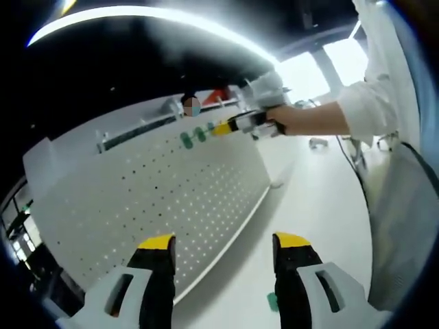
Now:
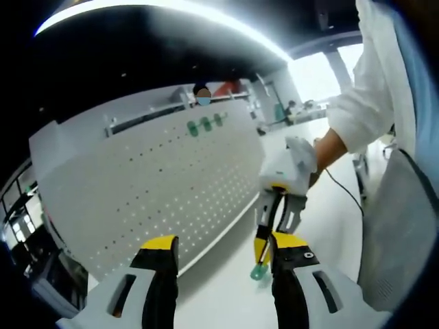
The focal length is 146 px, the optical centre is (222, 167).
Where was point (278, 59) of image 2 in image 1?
[264, 62]
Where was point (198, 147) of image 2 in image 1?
[194, 159]
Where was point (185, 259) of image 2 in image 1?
[190, 278]
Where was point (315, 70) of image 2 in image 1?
[302, 71]
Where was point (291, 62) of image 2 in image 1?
[277, 64]
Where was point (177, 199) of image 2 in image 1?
[176, 217]
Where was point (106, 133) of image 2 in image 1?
[99, 149]
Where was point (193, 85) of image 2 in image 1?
[182, 95]
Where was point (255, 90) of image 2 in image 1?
[244, 96]
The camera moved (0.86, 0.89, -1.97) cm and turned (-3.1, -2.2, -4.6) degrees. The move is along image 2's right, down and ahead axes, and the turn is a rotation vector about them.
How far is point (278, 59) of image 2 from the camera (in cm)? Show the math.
Same point in image 1: (264, 62)
Lens distortion: too large to triangulate
Depth by eye: about 344.6 cm
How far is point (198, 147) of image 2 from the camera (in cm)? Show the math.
Same point in image 1: (194, 159)
Lens distortion: small
With the camera's turn undone = (194, 159) rotated by (3.1, 2.2, 4.6) degrees = (201, 149)
Shift in x = 201 - 198 = 3 px, too small to triangulate
Depth by eye: about 38.3 cm
